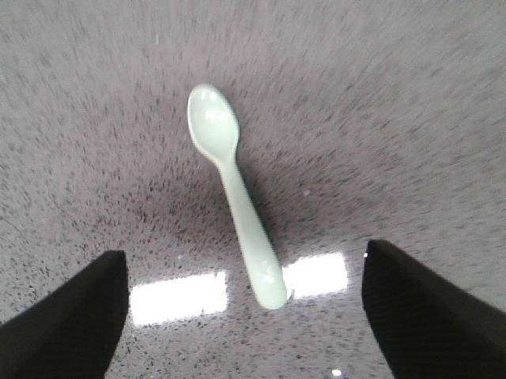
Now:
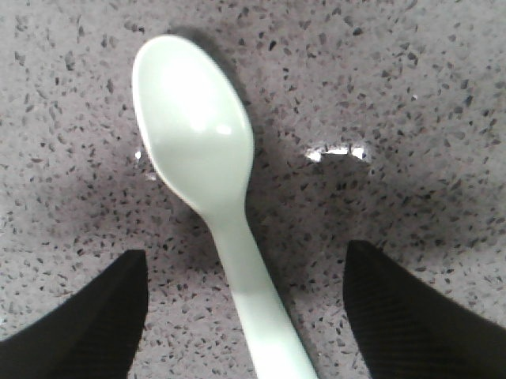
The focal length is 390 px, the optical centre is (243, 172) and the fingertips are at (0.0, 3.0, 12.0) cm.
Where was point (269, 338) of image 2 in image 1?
[250, 231]
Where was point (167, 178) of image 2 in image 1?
[199, 144]
